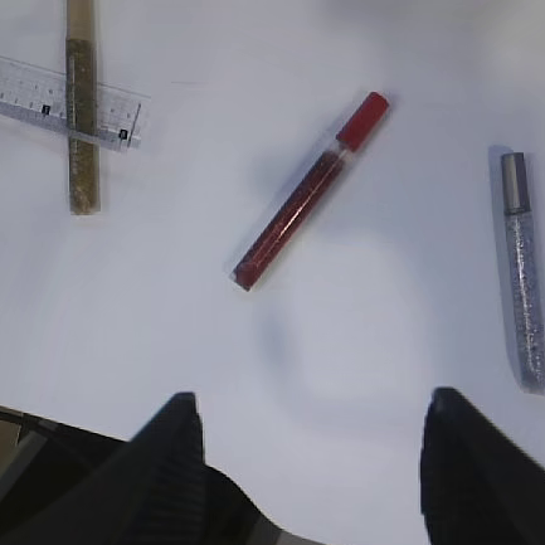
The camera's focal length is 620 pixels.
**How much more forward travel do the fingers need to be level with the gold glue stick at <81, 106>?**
roughly 264 mm

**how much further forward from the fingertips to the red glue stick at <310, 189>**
roughly 230 mm

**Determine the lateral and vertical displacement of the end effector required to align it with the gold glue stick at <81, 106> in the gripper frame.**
left: 123 mm / up: 16 mm

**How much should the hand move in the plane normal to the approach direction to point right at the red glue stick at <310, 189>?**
right: 5 mm / down: 23 mm

